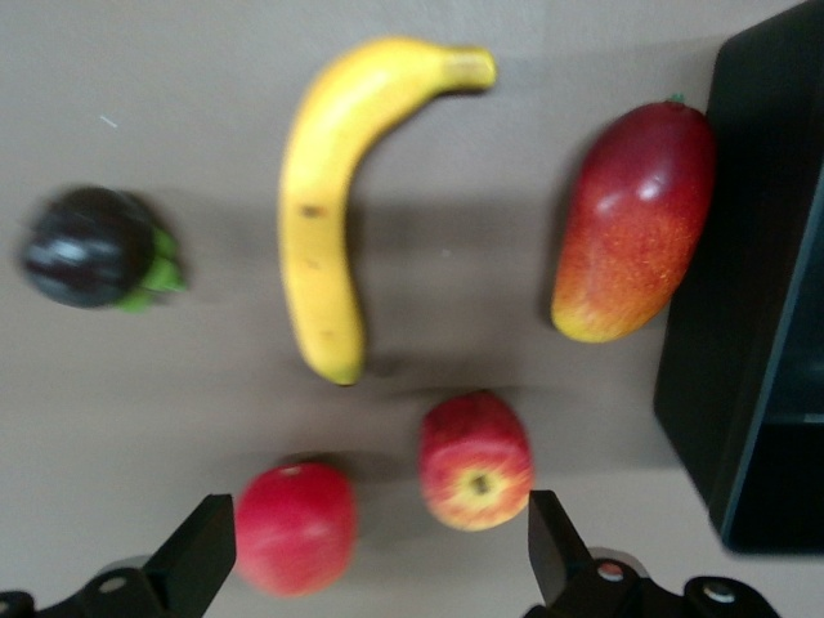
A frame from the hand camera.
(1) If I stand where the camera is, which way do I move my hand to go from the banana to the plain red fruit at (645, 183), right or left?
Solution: right
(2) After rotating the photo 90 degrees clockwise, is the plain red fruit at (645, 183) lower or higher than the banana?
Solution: lower
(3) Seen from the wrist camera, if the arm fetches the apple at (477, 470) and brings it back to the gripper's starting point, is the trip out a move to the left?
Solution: no
